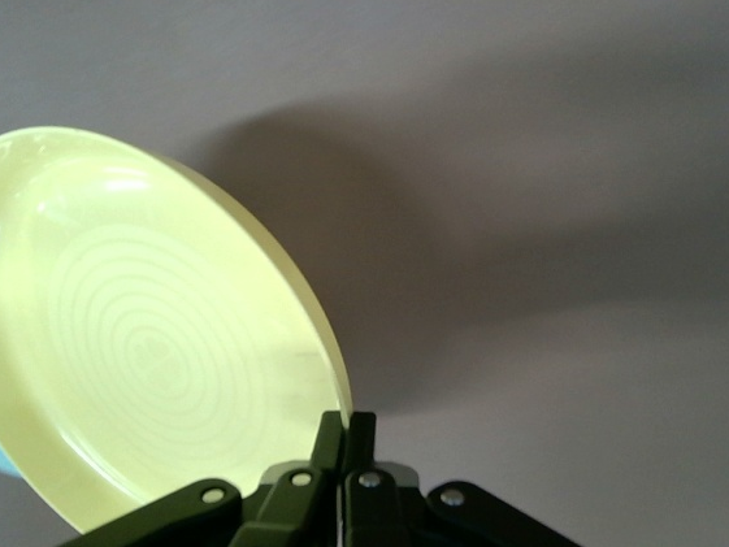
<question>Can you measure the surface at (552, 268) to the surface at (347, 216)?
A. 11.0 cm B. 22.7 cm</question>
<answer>A</answer>
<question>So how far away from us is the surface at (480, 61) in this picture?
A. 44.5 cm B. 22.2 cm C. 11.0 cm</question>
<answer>B</answer>
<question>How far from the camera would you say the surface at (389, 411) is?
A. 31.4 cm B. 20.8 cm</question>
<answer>A</answer>
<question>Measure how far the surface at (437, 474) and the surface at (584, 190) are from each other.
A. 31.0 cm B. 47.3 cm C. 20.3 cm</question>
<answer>C</answer>
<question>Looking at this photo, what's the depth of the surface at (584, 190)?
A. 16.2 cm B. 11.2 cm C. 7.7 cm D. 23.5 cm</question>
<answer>D</answer>
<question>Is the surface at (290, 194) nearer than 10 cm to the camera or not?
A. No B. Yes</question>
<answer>A</answer>
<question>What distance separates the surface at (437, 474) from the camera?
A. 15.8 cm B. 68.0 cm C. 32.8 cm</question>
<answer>C</answer>
